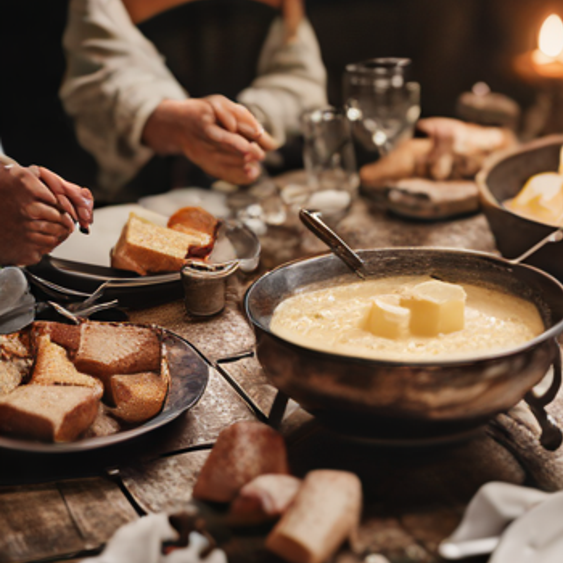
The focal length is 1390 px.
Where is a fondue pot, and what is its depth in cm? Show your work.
Position in the image: (412, 383)
Edges: (258, 348), (557, 357)
Size in the image = √((557 - 258)² + (357 - 348)²) = 299 px
Actual size ≈ 22.6 cm
Depth = focal length · actual size / size in the image = 1390 · 22.6 / 299 = 105.1 cm
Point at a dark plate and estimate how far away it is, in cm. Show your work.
Position in the image: (135, 283)
Edges: (32, 272), (259, 253)
Size in the image = √((259 - 32)² + (272 - 253)²) = 228 px
Actual size ≈ 22.1 cm
Depth = focal length · actual size / size in the image = 1390 · 22.1 / 228 = 134.7 cm
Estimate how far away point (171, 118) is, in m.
1.552
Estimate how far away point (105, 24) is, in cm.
174.5
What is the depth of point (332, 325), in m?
1.134
